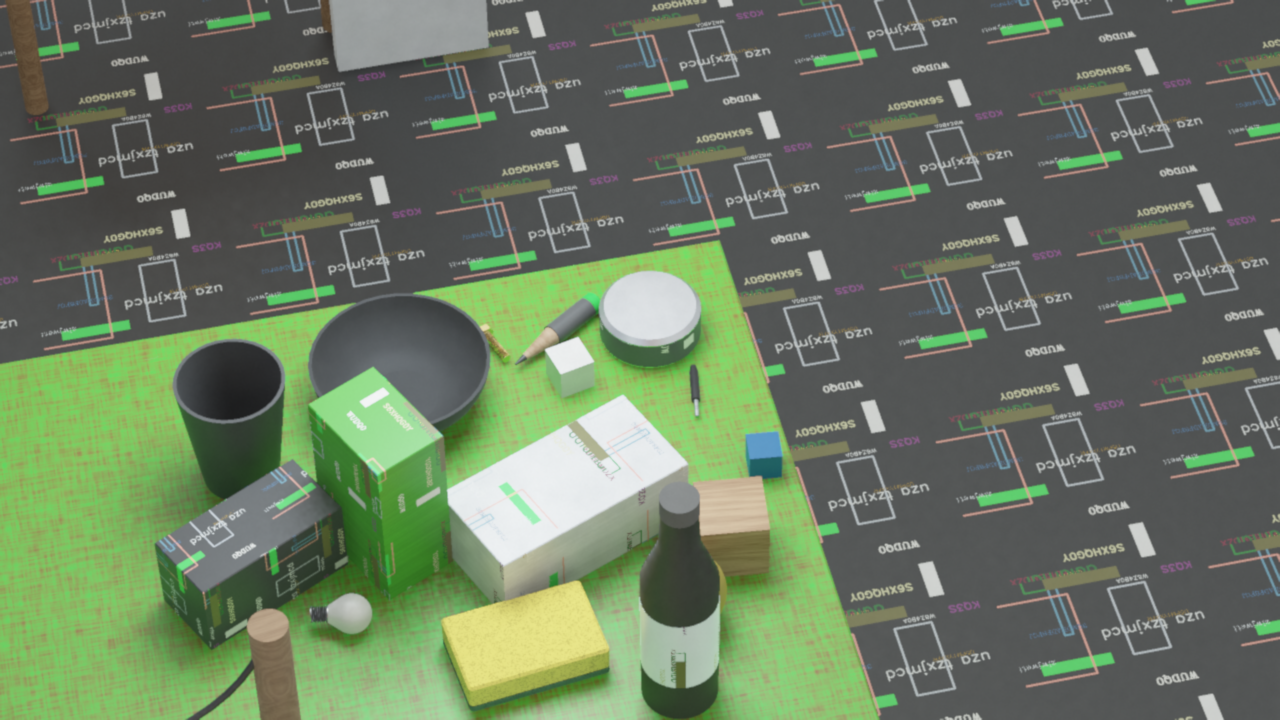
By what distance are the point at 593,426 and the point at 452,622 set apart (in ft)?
0.66

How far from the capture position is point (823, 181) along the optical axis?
4.39 m

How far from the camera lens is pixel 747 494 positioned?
291.0 cm

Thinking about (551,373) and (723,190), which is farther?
(723,190)

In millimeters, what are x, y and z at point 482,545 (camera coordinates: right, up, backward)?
(-122, -144, -2866)

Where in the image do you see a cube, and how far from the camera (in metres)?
(569, 367), 3.033 metres

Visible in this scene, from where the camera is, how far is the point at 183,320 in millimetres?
4247

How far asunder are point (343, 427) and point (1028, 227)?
1665mm

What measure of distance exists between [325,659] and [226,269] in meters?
1.48

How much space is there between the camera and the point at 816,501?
13.318 ft

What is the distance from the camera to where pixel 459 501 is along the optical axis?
289.0 centimetres

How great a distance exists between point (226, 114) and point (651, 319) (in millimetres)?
1522

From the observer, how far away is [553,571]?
2895 mm

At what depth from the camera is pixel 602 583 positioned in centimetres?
292.1

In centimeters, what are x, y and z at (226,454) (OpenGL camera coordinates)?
(-32.8, -7.5, -292.4)

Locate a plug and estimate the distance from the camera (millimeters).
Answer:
[695, 388], 3047 millimeters

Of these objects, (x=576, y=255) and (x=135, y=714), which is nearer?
(x=135, y=714)

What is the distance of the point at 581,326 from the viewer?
309.7 centimetres

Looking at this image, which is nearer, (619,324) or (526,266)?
(619,324)
